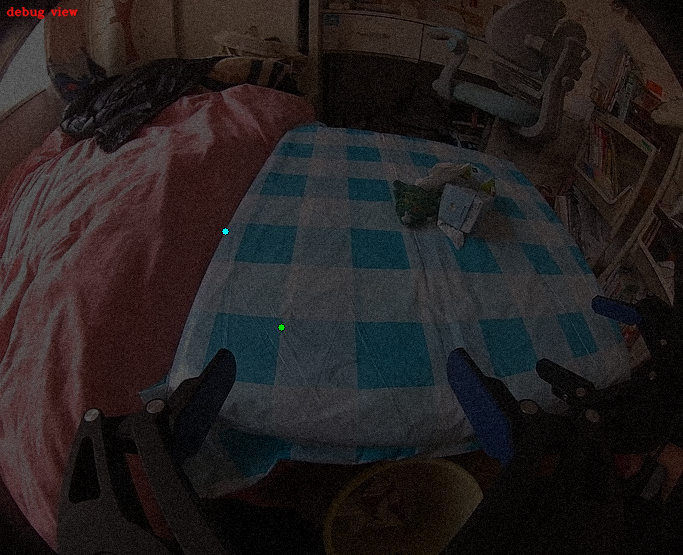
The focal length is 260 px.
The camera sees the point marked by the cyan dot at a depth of 26 cm.
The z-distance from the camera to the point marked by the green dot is 19 cm.
